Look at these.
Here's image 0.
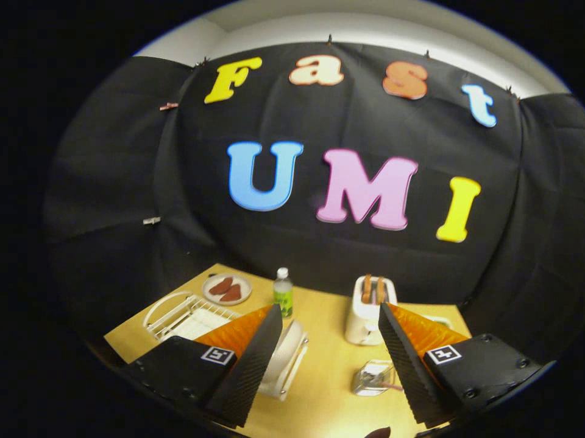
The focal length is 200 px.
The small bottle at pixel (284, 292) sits 51.9cm from the camera.
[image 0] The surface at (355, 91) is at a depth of 60.0cm.
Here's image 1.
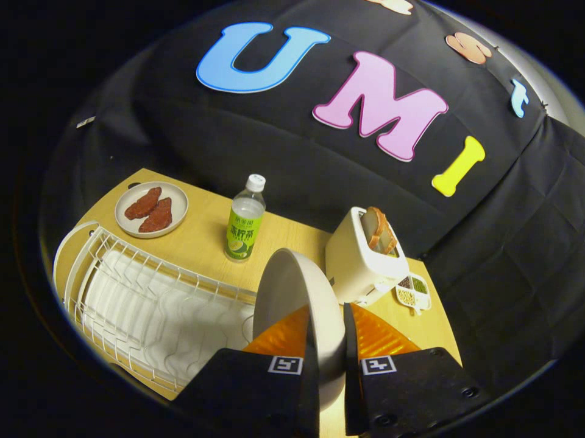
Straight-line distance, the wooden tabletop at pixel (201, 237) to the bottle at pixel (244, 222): 15.1cm.
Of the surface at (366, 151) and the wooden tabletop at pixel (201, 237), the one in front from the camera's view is the wooden tabletop at pixel (201, 237).
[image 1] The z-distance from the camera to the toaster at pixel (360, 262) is 31.2cm.
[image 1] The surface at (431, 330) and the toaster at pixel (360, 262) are 35.9cm apart.
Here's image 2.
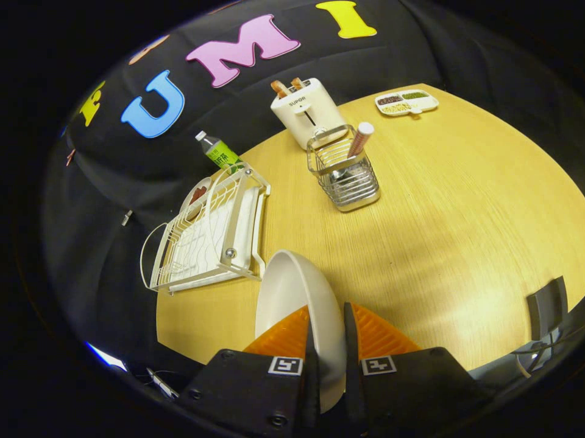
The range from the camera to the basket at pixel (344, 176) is 22.2cm.
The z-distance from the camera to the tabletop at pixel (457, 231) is 16.6cm.
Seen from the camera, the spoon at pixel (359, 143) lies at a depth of 16.4cm.
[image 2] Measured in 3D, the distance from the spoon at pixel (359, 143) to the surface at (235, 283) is 32.0cm.
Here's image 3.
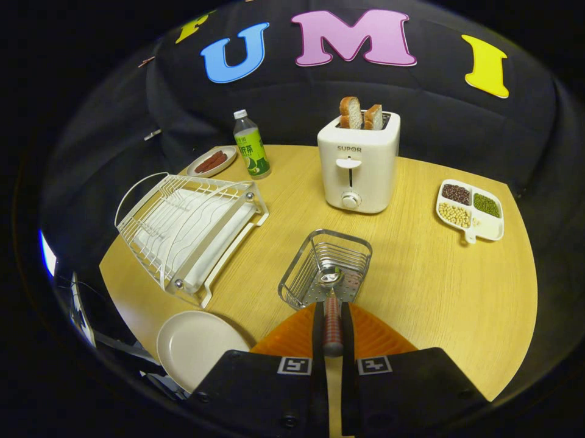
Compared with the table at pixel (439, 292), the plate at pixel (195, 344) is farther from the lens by 3.7cm.
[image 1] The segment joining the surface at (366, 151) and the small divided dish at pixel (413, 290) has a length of 47.8cm.
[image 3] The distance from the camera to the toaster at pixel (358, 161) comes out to 25.3cm.
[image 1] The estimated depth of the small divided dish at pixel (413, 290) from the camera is 45.0cm.
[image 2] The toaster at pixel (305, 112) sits 33.8cm from the camera.
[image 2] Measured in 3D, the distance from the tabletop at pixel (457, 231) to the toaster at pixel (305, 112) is 34.8cm.
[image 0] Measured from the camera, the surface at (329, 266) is 75.6cm away.
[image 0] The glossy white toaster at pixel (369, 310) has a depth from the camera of 40.3cm.
